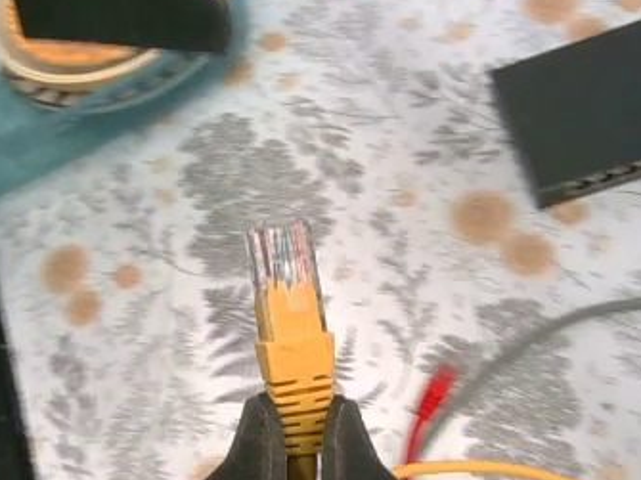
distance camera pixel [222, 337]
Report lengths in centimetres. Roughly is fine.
50 cm
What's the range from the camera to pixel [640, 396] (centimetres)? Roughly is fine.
41 cm
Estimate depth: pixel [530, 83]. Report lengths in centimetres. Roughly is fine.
50 cm
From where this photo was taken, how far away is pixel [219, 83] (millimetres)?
609 mm
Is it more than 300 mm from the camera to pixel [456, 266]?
yes
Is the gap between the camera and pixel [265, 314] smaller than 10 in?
yes
